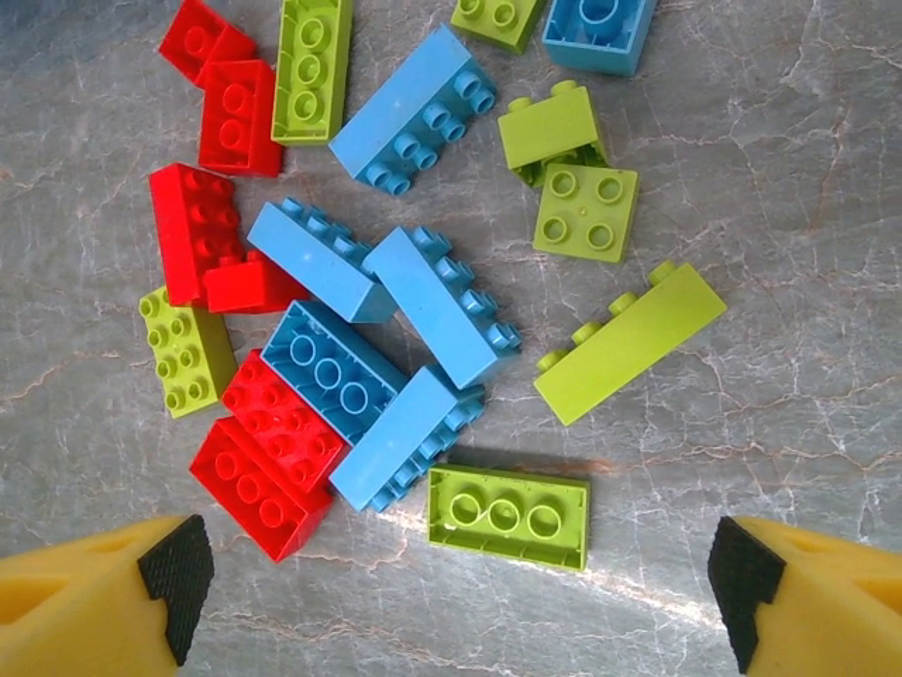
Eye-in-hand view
> Is the light-blue brick at pixel (420,423) located right of the jaws in this frame?
No.
> In terms of the image's left and right, which way does the yellow-green three-stud brick at pixel (189,342) go to reach the light-blue brick at pixel (420,423)?
Right.
> The red lego at pixel (195,212) doesn't move. Which way, right or left, does the light-blue brick at pixel (420,423) need to travel in the image to reach it?
Left.
> With respect to the picture, does the yellow-green three-stud brick at pixel (189,342) head down or up to reach the red lego at pixel (195,212)?
Up.
> With respect to the image's vertical axis, is the light-blue brick at pixel (420,423) displaced down or up from the red lego at pixel (195,212)?
Down.
